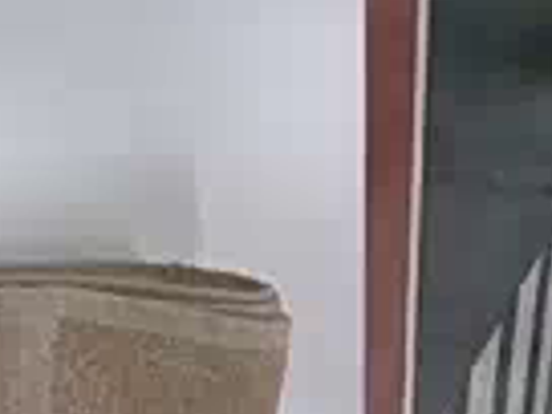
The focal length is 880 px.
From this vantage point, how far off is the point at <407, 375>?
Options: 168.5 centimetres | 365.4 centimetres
365.4 centimetres
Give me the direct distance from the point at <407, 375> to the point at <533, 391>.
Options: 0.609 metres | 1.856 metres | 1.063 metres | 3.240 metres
3.240 metres
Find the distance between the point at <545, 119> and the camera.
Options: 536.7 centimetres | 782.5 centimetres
536.7 centimetres
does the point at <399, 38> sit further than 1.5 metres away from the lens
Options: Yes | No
Yes
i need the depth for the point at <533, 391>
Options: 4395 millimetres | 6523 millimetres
6523 millimetres
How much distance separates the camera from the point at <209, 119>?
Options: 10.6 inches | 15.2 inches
15.2 inches
